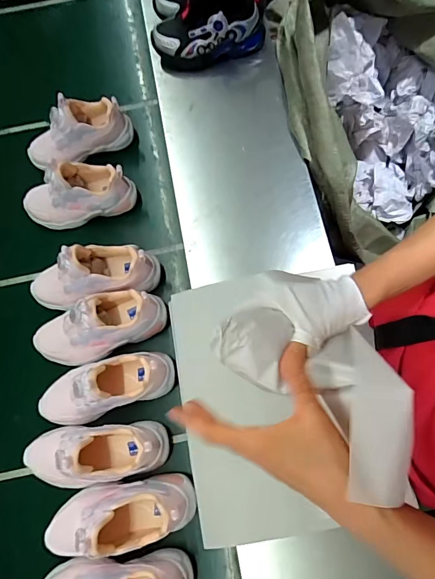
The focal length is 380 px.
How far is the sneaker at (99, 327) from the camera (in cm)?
59.1
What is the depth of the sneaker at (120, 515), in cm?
50.5
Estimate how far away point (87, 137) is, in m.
0.651
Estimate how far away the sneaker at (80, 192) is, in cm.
66.1
